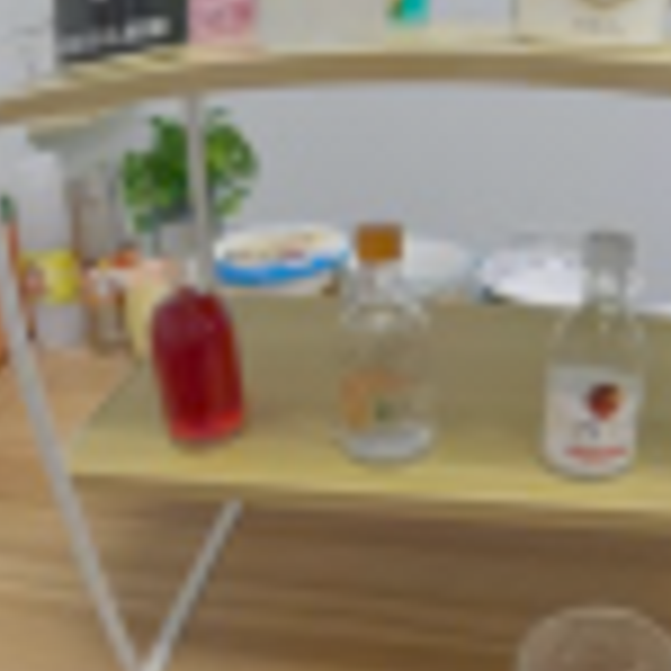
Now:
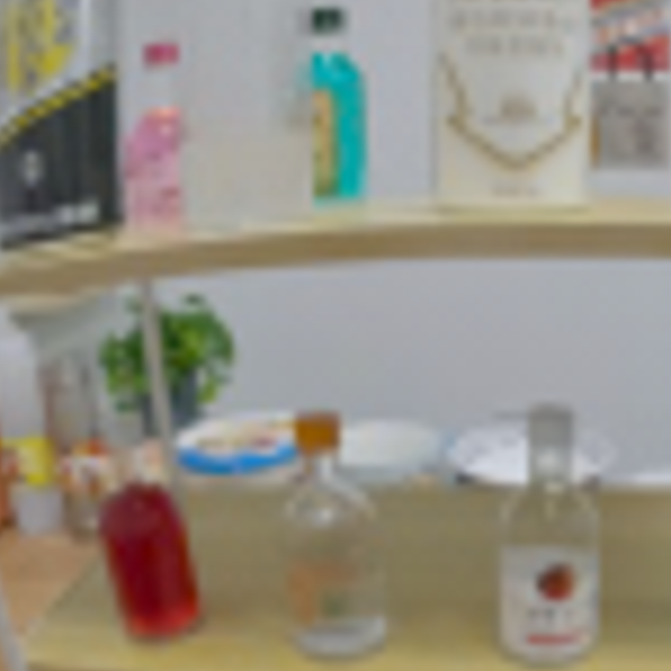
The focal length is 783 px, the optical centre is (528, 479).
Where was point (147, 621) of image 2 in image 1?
[193, 426]
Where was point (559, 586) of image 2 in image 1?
[605, 404]
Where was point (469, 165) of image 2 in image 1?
[554, 0]
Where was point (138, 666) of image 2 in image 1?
[182, 470]
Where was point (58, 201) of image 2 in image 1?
[125, 18]
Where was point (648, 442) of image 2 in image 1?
[665, 277]
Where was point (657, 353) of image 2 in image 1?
out of view
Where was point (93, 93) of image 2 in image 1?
out of view
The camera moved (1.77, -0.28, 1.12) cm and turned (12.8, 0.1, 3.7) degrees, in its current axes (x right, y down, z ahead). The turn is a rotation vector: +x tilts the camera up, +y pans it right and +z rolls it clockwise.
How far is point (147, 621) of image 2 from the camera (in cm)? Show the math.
In image 1: (193, 426)
Lens distortion: too large to triangulate
Depth ~ 30.4 cm
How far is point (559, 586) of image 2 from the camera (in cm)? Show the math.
In image 1: (605, 404)
Lens distortion: small
Without the rotation = (605, 404) rotated by (-12.8, -0.1, -3.7) degrees = (605, 575)
Disparity in x = 605 - 559 = 46 px
Pixels from centre = 605 - 528 = 77 px
Depth = (focal length * move right - pixels from centre * move ahead) / disparity = (783 * 1.77 - 77 * 1.12) / 46 = (1385.91 - 86.24) / 46 = 1299.67 / 46 = 28.3 cm
